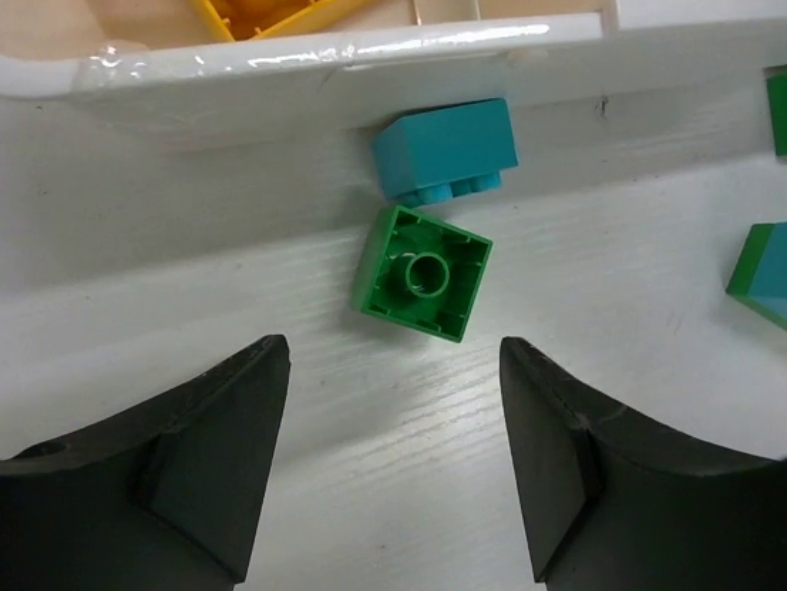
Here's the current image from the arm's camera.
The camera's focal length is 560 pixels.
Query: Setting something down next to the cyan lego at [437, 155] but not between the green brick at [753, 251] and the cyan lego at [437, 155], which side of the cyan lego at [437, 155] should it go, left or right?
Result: Left
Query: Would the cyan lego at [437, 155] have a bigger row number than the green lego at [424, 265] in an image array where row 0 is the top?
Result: No
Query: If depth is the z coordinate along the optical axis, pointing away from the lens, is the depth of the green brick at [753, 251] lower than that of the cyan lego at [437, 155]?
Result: No
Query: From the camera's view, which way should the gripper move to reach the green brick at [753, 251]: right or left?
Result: Right
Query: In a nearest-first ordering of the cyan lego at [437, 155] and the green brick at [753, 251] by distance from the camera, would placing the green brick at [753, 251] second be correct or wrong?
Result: Correct
